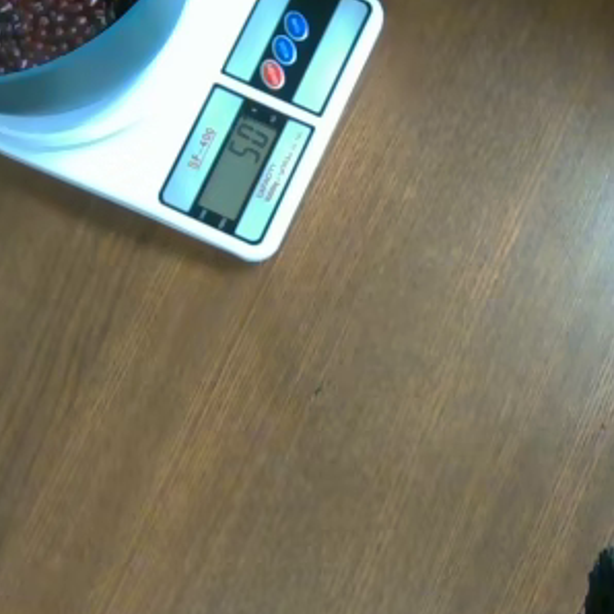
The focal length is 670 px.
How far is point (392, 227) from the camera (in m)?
0.34
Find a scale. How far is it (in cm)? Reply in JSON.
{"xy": [198, 151], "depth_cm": 33.1}
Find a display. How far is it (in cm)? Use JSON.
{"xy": [244, 155], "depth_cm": 33.2}
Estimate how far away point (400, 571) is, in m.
0.31
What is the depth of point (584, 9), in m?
0.35
